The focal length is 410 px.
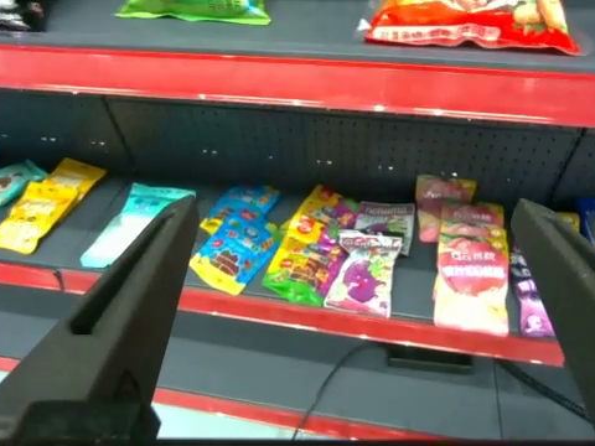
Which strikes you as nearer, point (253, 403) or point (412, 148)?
point (412, 148)

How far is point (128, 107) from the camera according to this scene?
823 mm

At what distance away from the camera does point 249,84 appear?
0.37 meters

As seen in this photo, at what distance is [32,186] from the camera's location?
87.5cm

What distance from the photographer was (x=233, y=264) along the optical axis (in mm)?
702

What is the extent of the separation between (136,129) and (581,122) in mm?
781

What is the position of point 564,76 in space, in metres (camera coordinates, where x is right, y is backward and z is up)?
(0.211, -0.308, 0.116)

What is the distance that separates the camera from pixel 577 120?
0.32 metres

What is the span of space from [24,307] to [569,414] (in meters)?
1.38

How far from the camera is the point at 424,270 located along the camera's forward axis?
68.7 cm

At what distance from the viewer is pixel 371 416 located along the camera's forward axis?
89.2 cm

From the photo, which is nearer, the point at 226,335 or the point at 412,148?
the point at 412,148

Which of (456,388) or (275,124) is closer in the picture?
(275,124)

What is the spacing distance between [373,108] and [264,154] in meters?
0.49

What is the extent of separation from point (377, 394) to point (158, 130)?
29.32 inches

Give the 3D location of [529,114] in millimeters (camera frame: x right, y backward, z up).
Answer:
(191, -324, 89)

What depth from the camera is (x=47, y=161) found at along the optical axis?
0.97 m

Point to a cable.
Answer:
(327, 379)
